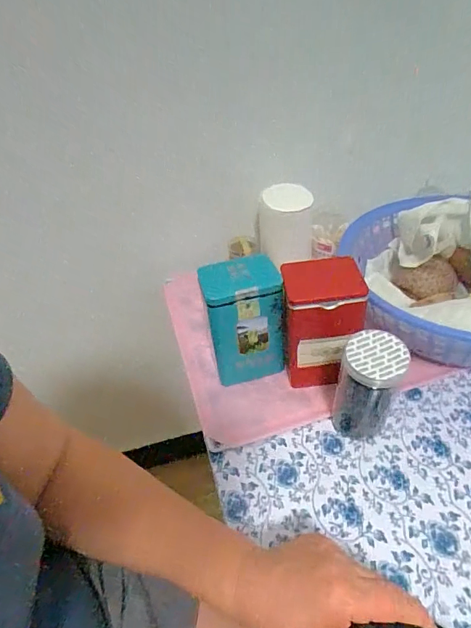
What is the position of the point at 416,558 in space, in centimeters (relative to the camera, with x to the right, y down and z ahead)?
(15.8, 21.3, 34.8)

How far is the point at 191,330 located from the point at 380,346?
0.30 meters

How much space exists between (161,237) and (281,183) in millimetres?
203

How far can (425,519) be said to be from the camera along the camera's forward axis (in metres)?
0.37

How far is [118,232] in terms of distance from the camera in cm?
65.8

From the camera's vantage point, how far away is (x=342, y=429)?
0.45m

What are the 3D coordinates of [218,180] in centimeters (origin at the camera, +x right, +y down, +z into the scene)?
(-2.1, -16.7, 51.0)

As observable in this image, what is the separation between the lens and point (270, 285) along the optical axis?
1.401 ft

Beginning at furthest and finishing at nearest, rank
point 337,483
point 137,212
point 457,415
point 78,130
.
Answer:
1. point 137,212
2. point 78,130
3. point 457,415
4. point 337,483

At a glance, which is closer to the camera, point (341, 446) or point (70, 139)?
point (341, 446)

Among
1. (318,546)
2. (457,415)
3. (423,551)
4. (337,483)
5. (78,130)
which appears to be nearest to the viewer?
(318,546)

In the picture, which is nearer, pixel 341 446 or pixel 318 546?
pixel 318 546

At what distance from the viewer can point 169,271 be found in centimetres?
68.0

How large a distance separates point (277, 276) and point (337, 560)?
10.57 inches

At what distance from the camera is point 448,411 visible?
1.491 ft

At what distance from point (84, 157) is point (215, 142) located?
0.23 meters

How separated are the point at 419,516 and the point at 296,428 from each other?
14.4 cm

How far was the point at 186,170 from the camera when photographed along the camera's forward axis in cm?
52.3

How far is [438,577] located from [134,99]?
1.810ft

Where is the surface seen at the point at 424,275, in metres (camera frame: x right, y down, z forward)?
(0.266, -0.054, 0.564)

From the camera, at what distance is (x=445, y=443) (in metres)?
0.43

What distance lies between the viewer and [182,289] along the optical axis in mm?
692

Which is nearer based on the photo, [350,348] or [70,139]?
[350,348]
